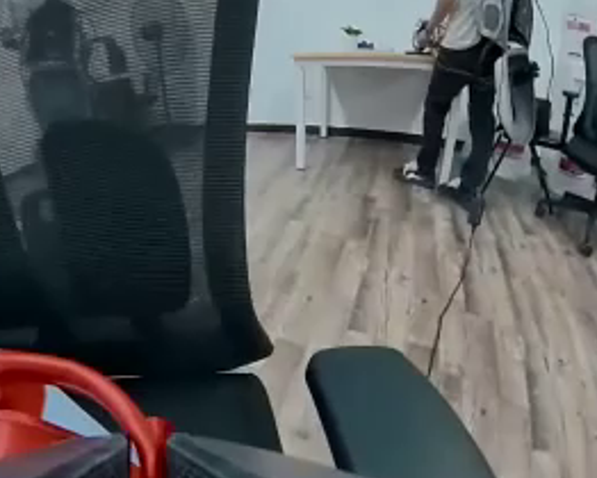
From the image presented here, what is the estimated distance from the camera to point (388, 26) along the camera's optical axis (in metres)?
2.74

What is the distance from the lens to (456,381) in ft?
3.48

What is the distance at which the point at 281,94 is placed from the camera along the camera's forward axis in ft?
10.55

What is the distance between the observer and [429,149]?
223.2 centimetres

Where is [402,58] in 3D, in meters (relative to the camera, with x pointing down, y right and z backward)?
(-1.001, 0.637, -1.983)

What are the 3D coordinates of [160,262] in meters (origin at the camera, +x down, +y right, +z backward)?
(0.024, -0.136, -0.328)

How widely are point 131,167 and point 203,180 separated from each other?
72mm

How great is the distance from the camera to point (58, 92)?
10.25 inches

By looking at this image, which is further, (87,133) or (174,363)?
(174,363)

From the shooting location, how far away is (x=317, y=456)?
80.7cm

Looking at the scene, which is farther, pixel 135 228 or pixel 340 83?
pixel 340 83

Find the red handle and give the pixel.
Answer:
[142,470]

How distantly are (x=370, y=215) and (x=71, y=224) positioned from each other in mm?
1759

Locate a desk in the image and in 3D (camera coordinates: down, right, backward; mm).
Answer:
(349, 60), at (-1035, 353, -2053)

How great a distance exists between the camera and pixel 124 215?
0.999 feet

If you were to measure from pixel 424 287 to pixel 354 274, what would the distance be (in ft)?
0.92

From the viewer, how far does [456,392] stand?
3.360 ft

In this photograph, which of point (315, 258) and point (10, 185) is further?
point (315, 258)

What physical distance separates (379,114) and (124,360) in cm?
315.5
